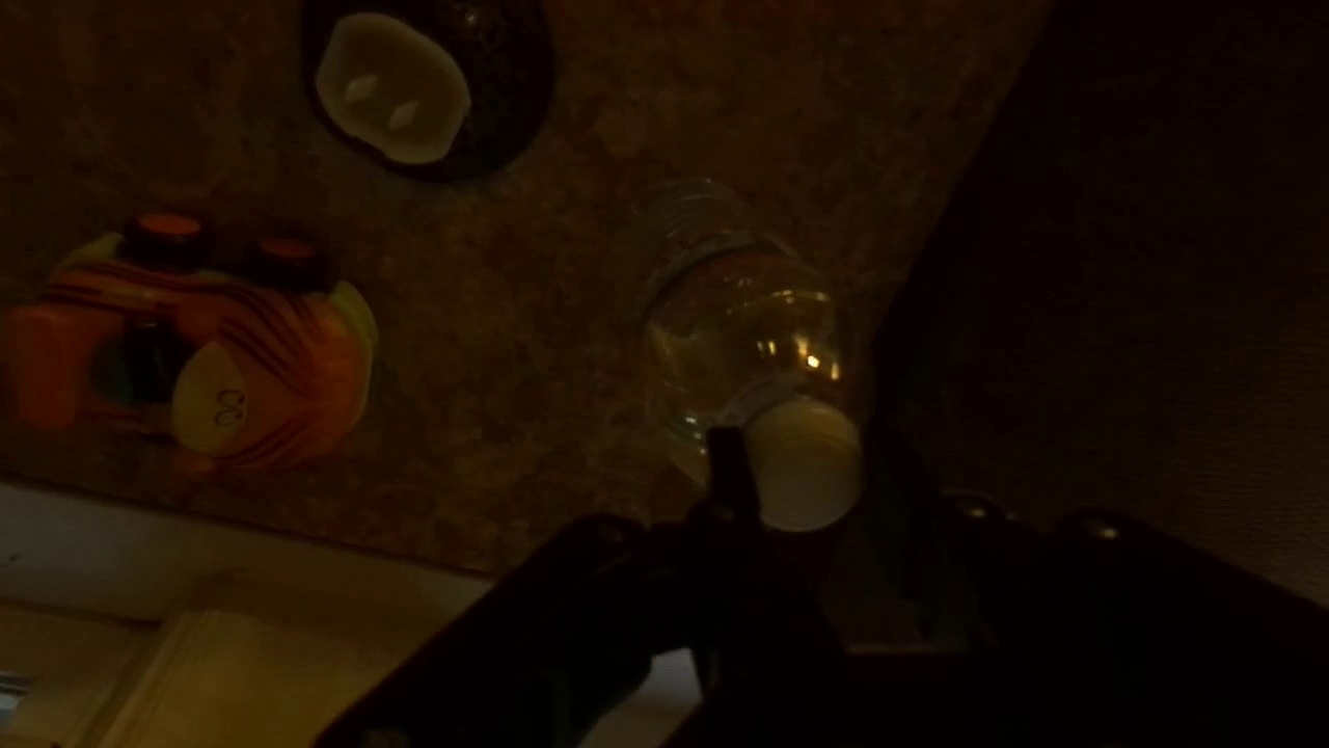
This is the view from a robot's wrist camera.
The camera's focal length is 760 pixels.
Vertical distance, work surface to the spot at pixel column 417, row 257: 0 mm
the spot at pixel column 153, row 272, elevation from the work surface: 32 mm
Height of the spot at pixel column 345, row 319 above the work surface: 29 mm
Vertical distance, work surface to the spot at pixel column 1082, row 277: 71 mm
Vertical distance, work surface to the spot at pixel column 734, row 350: 160 mm
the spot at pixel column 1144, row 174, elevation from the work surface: 69 mm
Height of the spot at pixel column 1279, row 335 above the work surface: 125 mm
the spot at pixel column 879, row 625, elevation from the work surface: 68 mm
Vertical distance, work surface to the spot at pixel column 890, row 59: 0 mm
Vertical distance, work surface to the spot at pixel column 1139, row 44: 39 mm
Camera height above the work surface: 326 mm
